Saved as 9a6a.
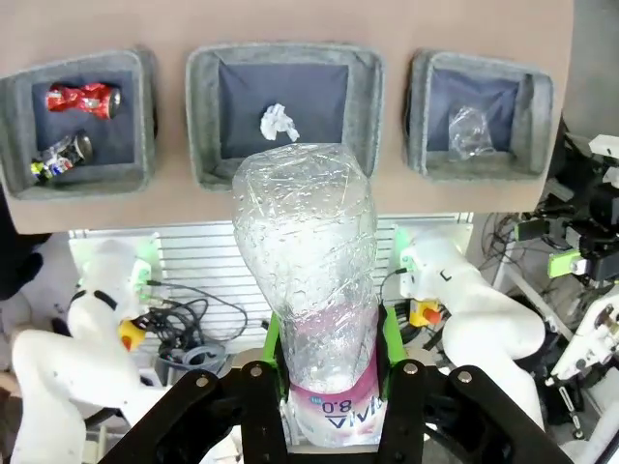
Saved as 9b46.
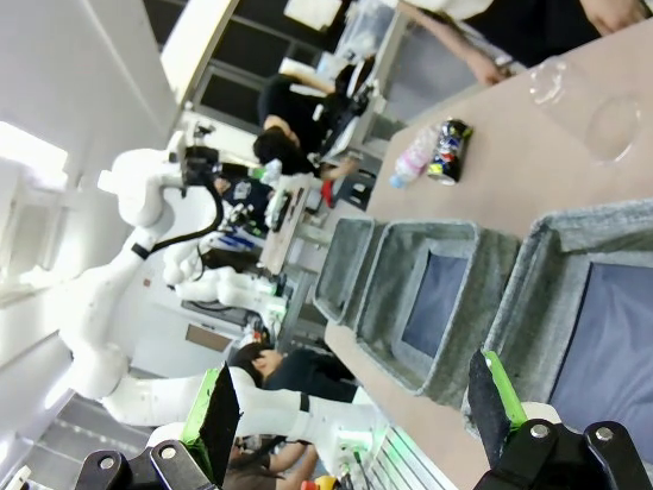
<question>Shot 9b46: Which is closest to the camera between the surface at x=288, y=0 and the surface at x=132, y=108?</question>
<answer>It looks like the surface at x=132, y=108 is nearer.</answer>
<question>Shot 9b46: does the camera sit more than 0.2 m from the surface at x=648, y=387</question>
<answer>Yes</answer>
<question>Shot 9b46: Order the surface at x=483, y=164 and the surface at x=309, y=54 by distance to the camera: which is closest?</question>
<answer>The surface at x=483, y=164 is closest.</answer>
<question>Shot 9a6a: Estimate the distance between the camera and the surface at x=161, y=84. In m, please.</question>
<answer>I'd estimate 0.487 m.</answer>
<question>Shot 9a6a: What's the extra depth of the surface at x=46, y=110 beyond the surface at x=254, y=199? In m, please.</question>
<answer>The surface at x=46, y=110 sits 0.345 m further back.</answer>
